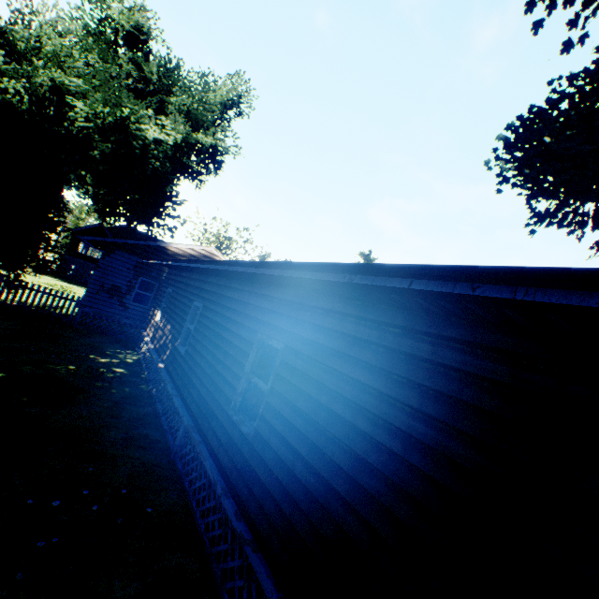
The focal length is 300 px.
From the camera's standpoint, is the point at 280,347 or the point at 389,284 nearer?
the point at 389,284

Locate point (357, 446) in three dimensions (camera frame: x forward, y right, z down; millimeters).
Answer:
(3188, 623, 1569)

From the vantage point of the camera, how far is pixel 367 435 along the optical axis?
124 inches

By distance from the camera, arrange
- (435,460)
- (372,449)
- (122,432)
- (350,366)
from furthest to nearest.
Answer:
(122,432) → (350,366) → (372,449) → (435,460)

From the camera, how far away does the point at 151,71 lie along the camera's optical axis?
27719mm

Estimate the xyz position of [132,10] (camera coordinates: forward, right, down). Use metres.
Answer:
(26.61, -14.84, -25.65)

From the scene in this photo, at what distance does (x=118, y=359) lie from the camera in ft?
42.0

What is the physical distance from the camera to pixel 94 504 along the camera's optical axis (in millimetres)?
4996

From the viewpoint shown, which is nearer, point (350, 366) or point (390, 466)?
point (390, 466)

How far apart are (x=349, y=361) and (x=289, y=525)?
2.06 metres

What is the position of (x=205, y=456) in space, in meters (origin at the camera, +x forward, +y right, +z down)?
(5.56, -1.75, 2.91)

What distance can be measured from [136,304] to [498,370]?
712 inches

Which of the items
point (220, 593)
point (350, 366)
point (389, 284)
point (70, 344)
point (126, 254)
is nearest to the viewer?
point (389, 284)

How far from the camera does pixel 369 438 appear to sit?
3.12 metres

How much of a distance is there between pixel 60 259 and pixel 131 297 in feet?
19.8

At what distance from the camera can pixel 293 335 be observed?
4.81 metres

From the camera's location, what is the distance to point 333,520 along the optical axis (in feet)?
10.2

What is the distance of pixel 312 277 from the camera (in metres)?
2.71

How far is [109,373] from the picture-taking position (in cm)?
1079

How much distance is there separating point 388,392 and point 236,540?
3.41 m

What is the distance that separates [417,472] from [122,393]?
9.82 metres

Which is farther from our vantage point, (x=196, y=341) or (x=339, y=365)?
(x=196, y=341)

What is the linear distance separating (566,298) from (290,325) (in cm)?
398
